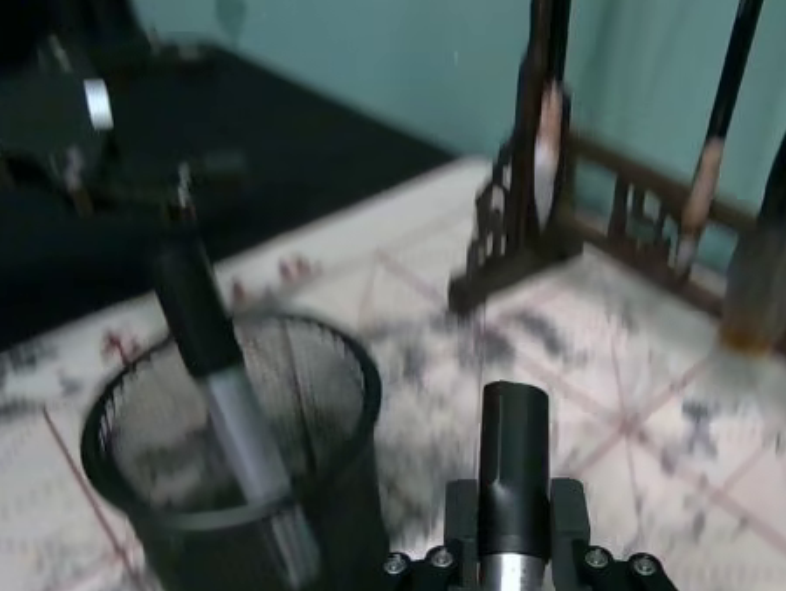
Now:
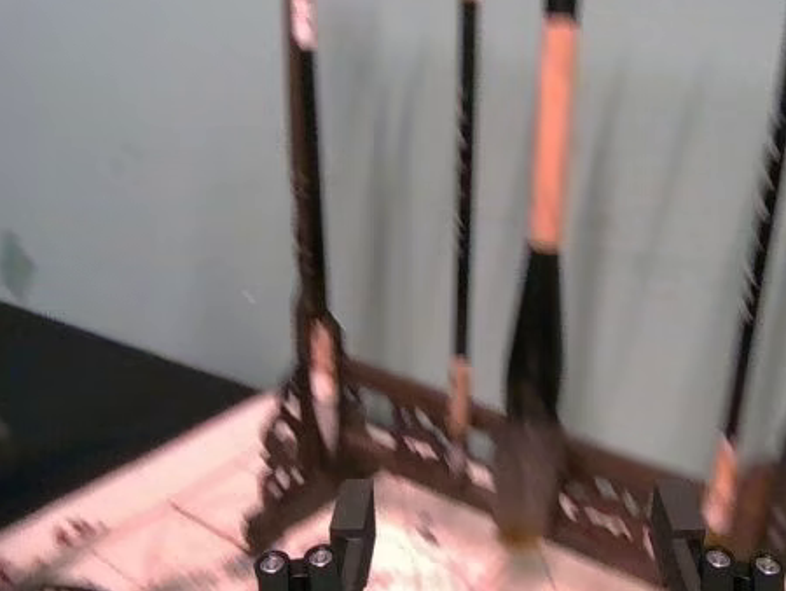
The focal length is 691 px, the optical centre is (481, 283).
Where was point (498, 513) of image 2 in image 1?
[729, 317]
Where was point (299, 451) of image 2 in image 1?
[505, 221]
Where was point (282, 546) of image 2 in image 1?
[485, 311]
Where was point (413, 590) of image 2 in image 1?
[609, 373]
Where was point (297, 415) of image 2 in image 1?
[508, 184]
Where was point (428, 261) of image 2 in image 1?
[667, 28]
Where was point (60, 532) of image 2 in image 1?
[283, 265]
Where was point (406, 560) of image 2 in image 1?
[603, 343]
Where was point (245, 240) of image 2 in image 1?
out of view
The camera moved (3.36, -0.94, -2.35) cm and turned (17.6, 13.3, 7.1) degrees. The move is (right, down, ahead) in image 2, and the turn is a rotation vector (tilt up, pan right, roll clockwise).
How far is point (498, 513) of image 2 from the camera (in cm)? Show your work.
In image 1: (729, 317)
Lens distortion: small
Corrected for the turn = (729, 317) rotated by (-17.6, -13.3, -7.1) degrees = (583, 510)
Disparity in x = 583 − 498 = 85 px
Pixels from centre = 583 − 481 = 102 px
Depth = (focal length × move right − pixels from centre × move ahead) ÷ disparity = (691 × 3.36 − 102 × (-2.35)) ÷ 85 = (2321.76 − (-239.7)) ÷ 85 = 2561.46 ÷ 85 = 30.1 cm
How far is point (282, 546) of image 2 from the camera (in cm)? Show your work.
In image 1: (485, 311)
Lens distortion: small
Corrected for the turn = (485, 311) rotated by (-17.6, -13.3, -7.1) degrees = (334, 547)
Disparity in x = 334 − 282 = 52 px
Pixels from centre = 334 − 481 = -147 px
Depth = (focal length × move right − pixels from centre × move ahead) ÷ disparity = (691 × 3.36 − (-147) × (-2.35)) ÷ 52 = (2321.76 − 345.45) ÷ 52 = 1976.31 ÷ 52 = 38.0 cm
